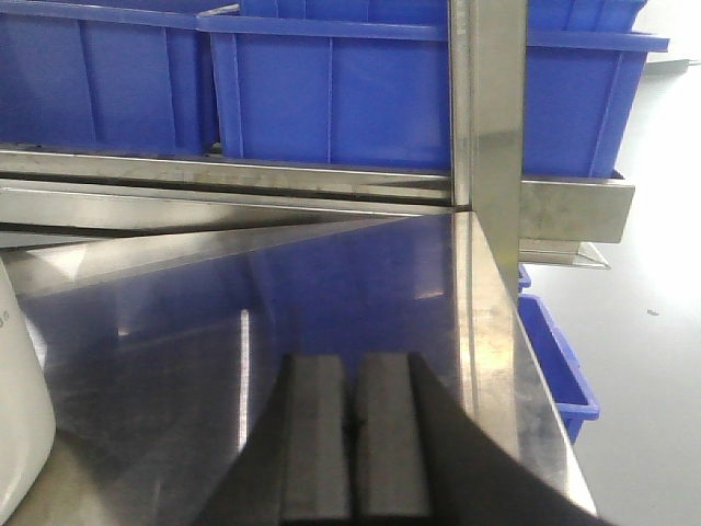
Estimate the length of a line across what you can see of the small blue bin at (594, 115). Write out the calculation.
Physical span ≈ 15.6 cm
Edges: (592, 177), (598, 33)
Apparent span = √((598 - 592)² + (177 - 33)²) = 144 px
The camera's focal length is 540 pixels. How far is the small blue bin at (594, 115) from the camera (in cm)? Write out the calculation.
Distance from the camera = focal length × physical span / apparent span = 540 × 15.6 / 144 = 58.5 cm
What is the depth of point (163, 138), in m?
0.659
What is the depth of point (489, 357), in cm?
30.7
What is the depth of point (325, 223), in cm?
54.5
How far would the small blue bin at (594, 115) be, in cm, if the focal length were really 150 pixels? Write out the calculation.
Distance from the camera = focal length × physical span / apparent span = 150 × 15.6 / 144 = 16.2 cm
